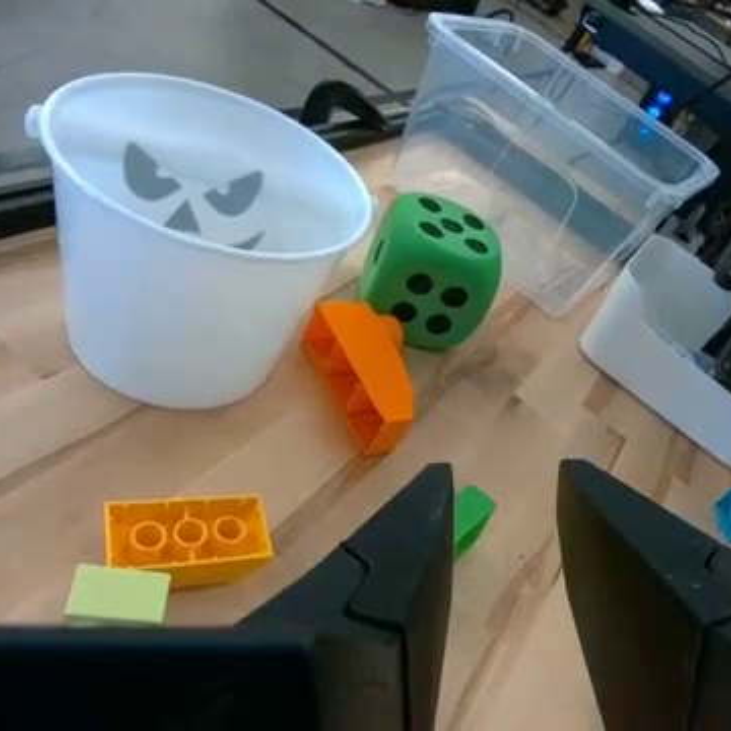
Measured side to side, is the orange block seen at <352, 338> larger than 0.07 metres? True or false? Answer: False.
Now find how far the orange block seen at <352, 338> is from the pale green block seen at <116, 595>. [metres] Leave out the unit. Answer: 0.196
